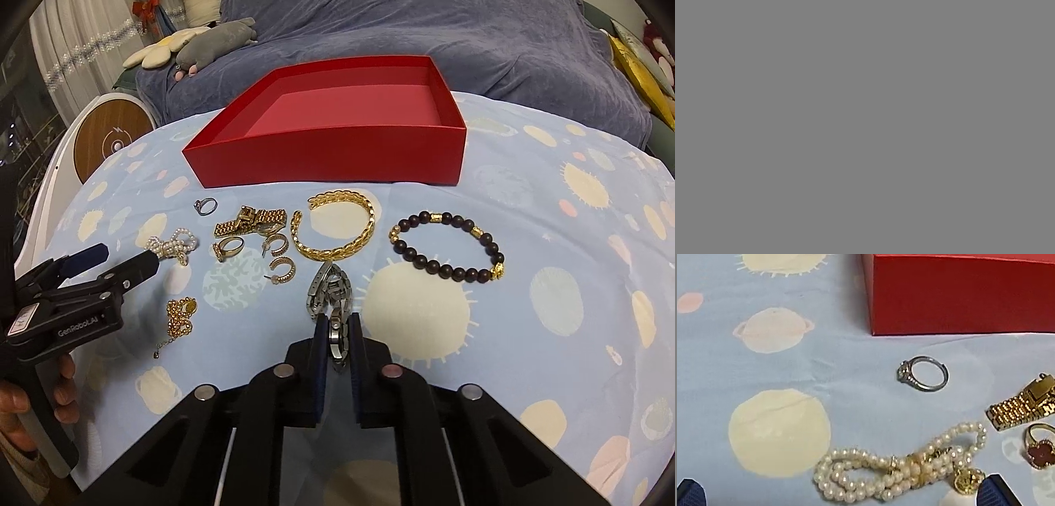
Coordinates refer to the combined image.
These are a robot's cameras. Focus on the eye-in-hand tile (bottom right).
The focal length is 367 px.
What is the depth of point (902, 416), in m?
0.160
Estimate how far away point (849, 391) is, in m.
0.169
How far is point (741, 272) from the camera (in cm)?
23.3
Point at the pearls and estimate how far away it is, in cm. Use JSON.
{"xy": [895, 470], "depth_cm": 13.4}
